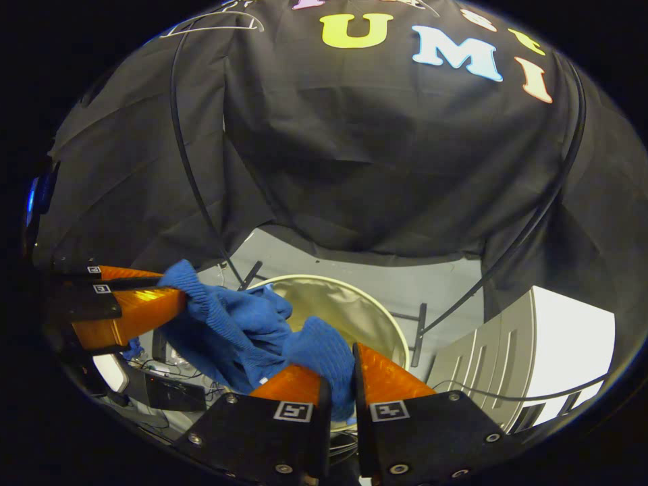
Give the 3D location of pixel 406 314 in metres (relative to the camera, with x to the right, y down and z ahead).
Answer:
(0.387, 0.383, 0.922)

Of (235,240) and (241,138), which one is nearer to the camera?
(241,138)

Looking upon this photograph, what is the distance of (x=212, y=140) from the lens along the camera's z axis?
75.1cm

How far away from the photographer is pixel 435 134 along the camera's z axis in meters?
0.549

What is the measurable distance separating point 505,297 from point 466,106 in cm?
95.8

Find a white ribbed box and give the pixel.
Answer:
(537, 351)

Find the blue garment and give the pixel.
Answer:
(233, 331)

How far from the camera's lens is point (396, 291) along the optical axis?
101.4 centimetres

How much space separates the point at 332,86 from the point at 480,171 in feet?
1.985

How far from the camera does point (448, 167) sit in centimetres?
63.1

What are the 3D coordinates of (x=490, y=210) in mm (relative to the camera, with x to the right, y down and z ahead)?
(696, -161, 709)

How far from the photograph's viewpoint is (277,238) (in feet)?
4.429

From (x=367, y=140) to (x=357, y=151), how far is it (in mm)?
64

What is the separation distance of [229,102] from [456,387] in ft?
4.303

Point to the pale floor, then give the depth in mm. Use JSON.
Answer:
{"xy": [409, 283], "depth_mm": 1031}

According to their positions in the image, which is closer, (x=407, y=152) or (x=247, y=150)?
(x=407, y=152)

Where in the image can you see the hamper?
(341, 307)

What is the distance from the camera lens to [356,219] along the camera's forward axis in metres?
0.985

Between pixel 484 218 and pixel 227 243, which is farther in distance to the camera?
pixel 227 243

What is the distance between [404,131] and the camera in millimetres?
580

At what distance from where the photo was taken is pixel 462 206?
2.456 ft
